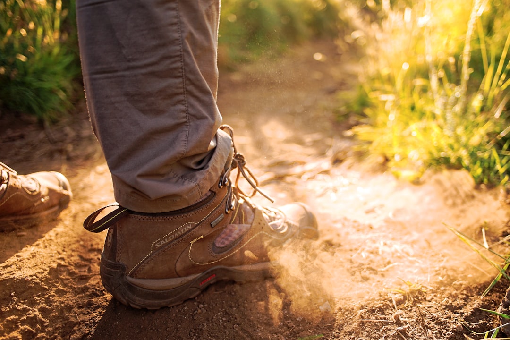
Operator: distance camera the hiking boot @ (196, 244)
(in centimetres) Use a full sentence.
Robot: The camera is separated from the hiking boot @ (196, 244) by 58.0 cm.
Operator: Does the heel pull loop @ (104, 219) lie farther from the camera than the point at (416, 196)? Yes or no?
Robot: No.
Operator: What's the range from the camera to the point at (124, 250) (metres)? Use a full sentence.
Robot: From where the picture was taken, the point at (124, 250) is about 0.557 m away.
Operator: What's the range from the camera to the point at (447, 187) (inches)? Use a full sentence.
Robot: The camera is separated from the point at (447, 187) by 32.5 in.
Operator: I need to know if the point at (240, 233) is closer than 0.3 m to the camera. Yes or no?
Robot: No.
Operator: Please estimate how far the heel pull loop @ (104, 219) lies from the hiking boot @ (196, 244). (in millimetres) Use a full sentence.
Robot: The actual distance between the heel pull loop @ (104, 219) and the hiking boot @ (196, 244) is close to 119 mm.
